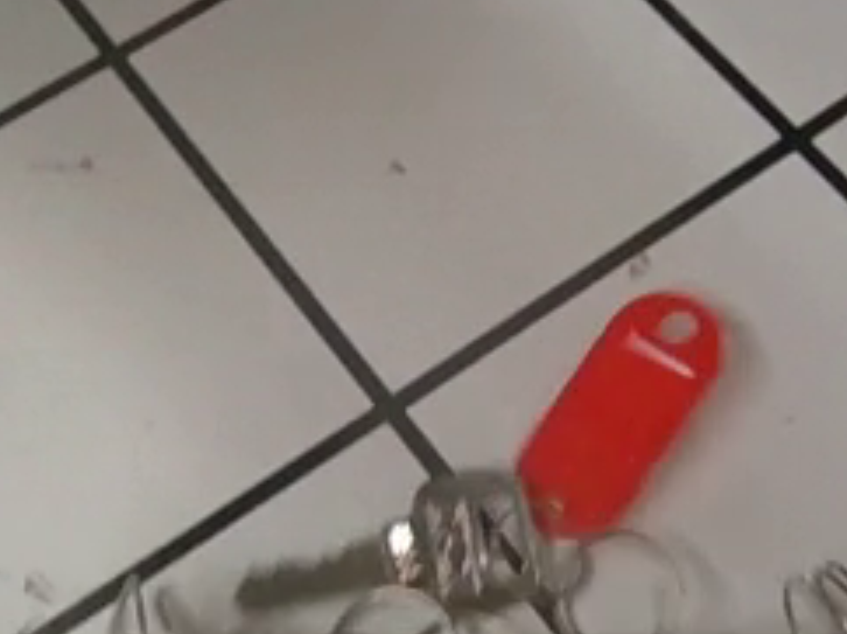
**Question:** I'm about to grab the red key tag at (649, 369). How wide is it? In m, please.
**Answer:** 0.020 m.

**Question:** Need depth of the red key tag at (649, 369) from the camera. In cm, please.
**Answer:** 24.5 cm.

